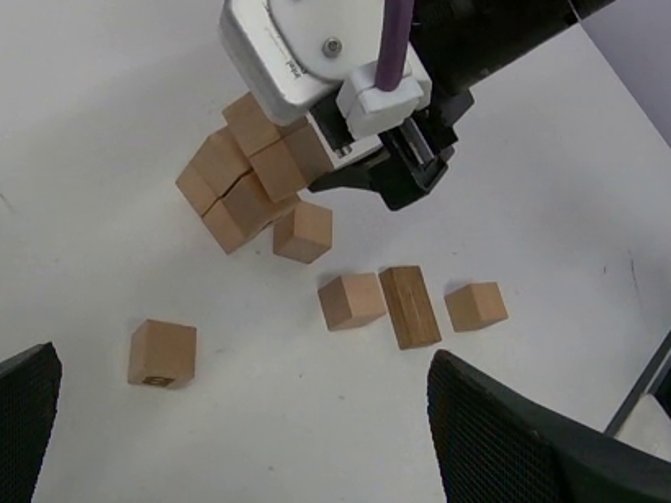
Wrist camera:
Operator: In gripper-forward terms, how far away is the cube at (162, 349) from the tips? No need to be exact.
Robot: 114 mm.
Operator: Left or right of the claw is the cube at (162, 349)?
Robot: Left.
